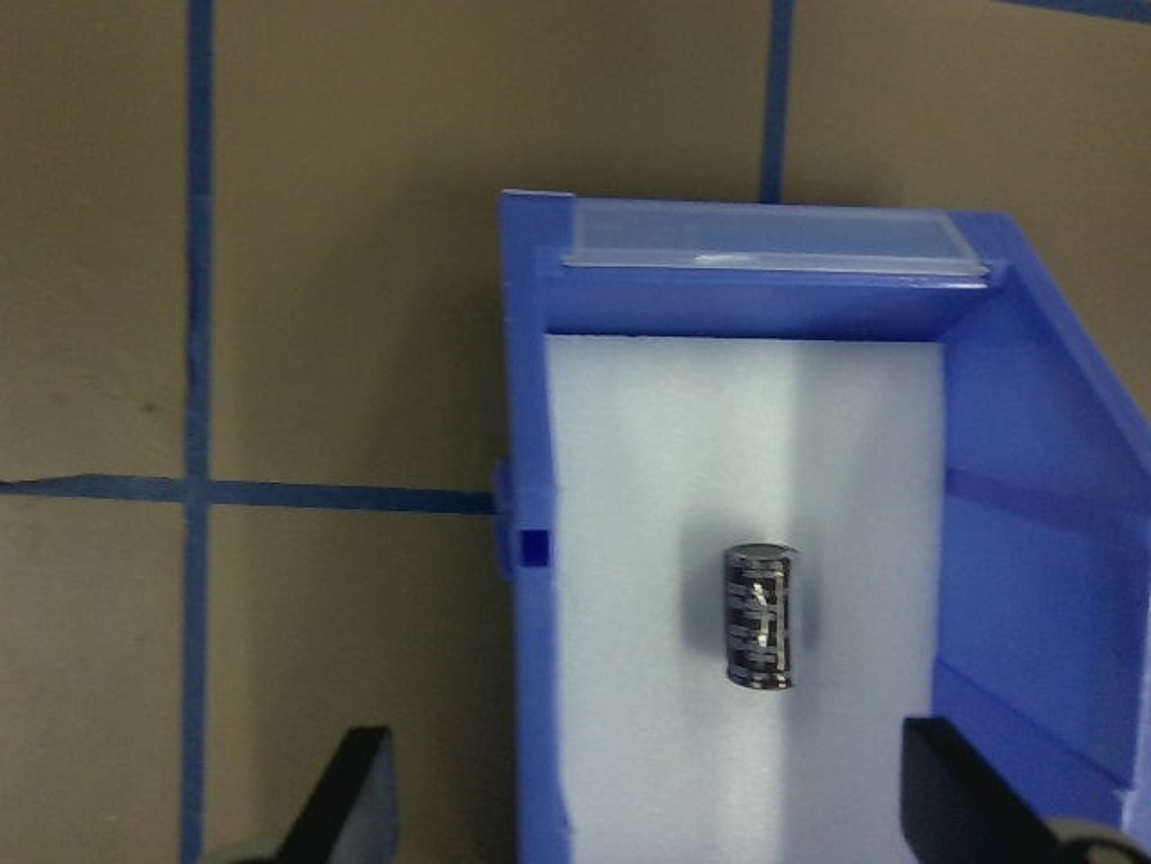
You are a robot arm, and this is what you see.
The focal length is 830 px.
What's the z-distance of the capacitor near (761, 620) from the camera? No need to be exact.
326 mm

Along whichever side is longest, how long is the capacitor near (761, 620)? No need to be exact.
57 mm

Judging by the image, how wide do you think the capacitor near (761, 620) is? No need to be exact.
27 mm

